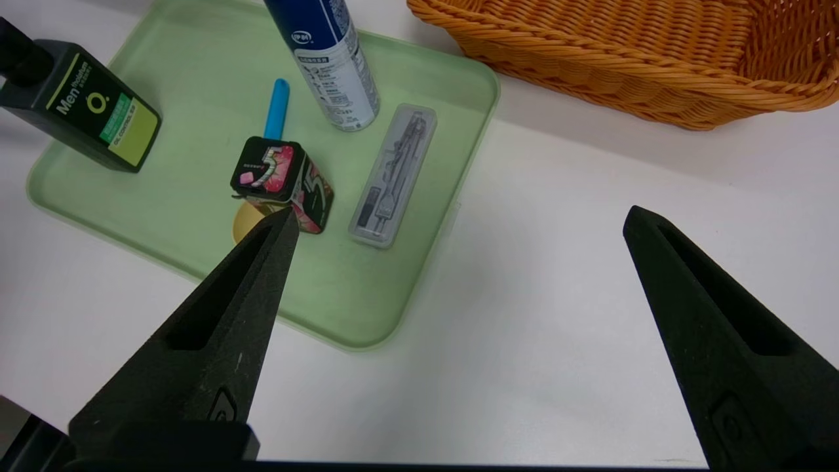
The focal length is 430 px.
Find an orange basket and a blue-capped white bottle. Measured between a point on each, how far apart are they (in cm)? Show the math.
Orange basket: pixel (744, 53), depth ≈ 34.4 cm
Blue-capped white bottle: pixel (312, 21), depth ≈ 26.0 cm
Difference across the image ≈ 33.0 cm
Depth difference = 34.4 - 26.0 = 8.4 cm
Total distance = √(difference across the image² + depth difference²) = √(33.0² + 8.4²) = 34.1 cm
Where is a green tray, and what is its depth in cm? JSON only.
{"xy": [202, 59], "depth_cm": 42.5}
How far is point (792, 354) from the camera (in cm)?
7.1
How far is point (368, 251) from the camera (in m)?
0.339
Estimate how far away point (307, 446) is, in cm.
29.9
